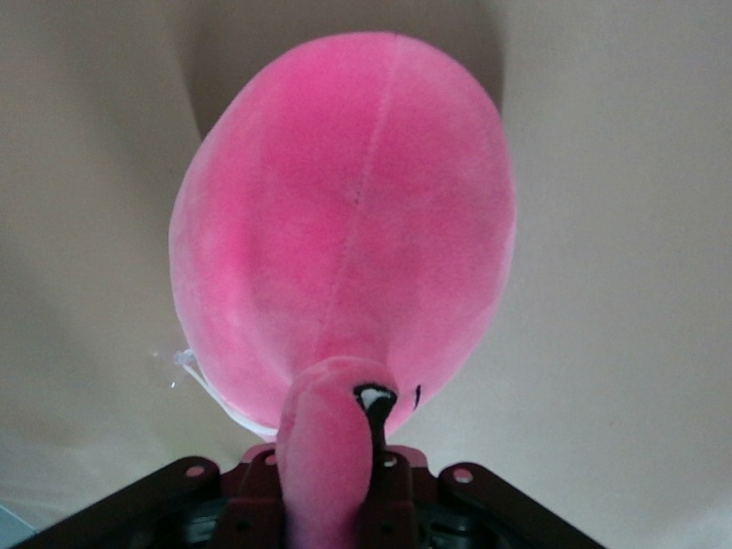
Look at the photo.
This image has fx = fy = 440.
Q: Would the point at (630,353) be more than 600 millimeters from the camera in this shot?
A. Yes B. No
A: B
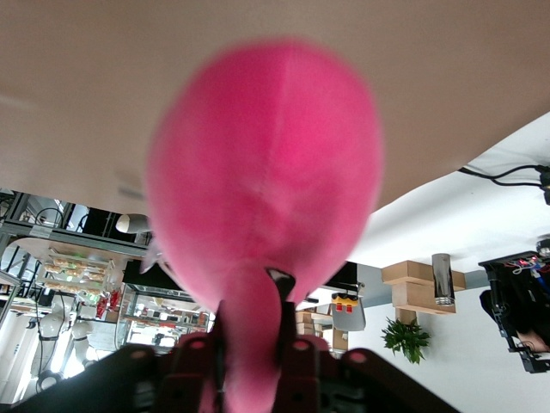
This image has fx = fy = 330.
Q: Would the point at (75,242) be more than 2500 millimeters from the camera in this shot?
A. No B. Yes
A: A
